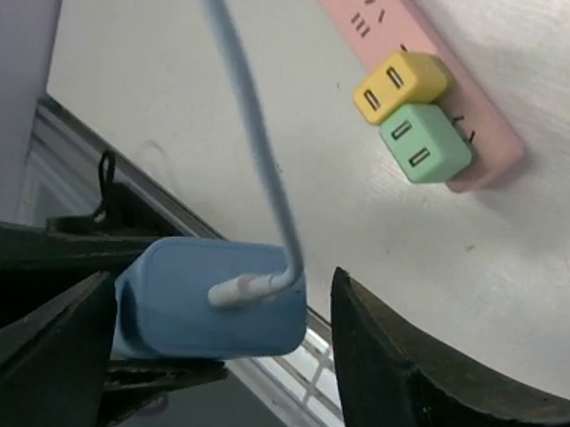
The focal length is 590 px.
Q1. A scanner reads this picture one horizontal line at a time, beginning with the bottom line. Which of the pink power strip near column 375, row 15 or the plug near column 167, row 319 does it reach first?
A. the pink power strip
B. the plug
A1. B

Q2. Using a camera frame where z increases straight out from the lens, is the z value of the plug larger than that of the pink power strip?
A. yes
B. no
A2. B

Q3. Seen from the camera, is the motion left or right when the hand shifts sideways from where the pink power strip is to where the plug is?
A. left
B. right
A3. A

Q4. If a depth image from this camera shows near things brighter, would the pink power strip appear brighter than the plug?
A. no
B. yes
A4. A

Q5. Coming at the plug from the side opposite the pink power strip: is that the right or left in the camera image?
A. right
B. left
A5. B

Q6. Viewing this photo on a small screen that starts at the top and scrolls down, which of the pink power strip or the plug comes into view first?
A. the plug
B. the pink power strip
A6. B

